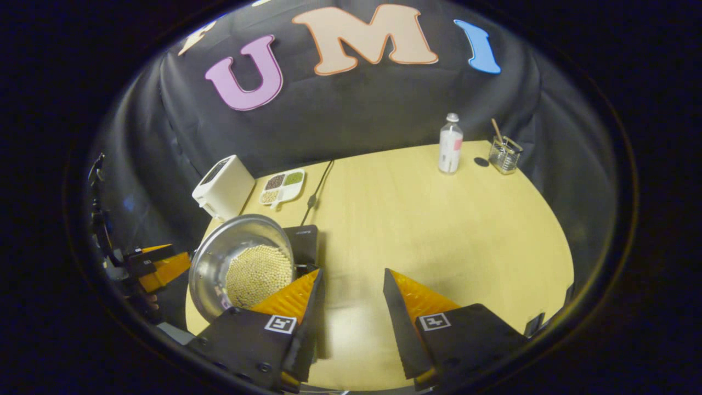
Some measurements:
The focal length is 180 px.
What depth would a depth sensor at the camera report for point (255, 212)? 487 millimetres
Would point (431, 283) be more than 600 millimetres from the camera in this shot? nope
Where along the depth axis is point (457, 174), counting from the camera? 437 millimetres
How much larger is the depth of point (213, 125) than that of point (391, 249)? 123 millimetres
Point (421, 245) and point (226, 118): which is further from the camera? point (226, 118)
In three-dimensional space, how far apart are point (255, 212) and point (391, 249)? 417 millimetres
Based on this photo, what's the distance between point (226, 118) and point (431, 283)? 772 millimetres
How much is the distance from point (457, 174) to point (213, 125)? 851 millimetres
